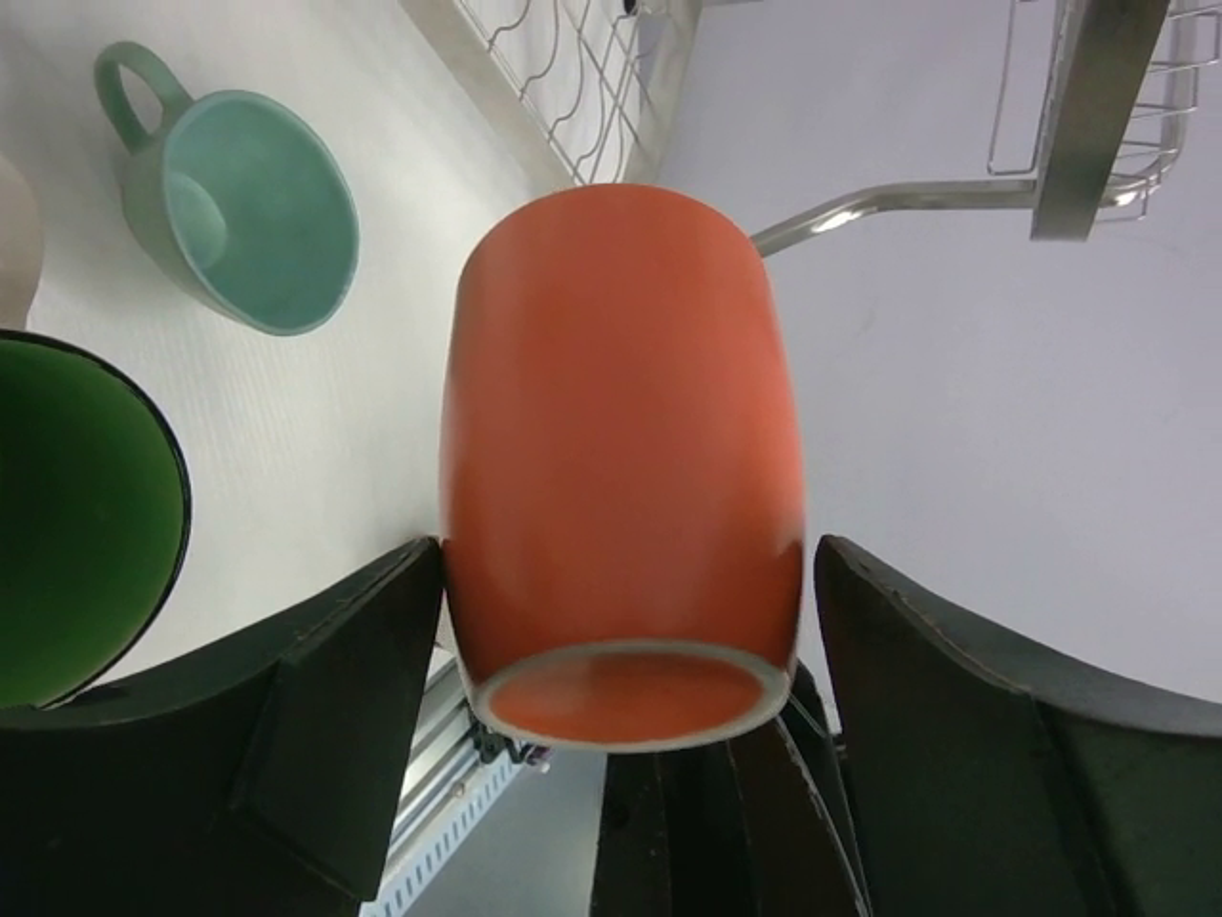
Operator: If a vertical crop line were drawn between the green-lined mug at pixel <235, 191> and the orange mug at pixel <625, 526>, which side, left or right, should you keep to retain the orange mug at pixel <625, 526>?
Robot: Right
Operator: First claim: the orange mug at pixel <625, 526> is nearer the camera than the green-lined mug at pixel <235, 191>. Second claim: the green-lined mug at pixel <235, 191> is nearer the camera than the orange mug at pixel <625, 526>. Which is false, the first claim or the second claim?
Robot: The second claim
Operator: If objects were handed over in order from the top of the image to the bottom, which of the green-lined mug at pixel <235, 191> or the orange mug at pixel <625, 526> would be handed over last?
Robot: The orange mug
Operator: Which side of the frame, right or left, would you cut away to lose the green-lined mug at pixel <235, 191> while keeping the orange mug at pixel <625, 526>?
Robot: Left
